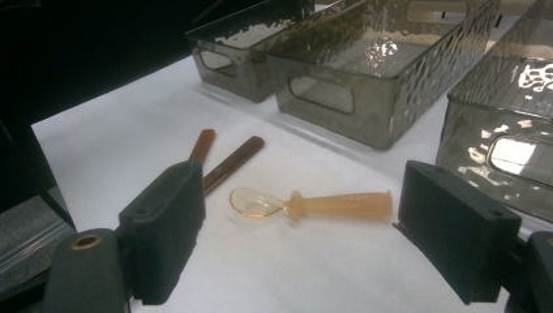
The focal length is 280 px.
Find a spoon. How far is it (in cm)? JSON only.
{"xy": [254, 204], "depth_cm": 25.3}
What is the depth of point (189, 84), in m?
0.474
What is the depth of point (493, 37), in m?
0.420
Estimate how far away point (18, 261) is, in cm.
108.7
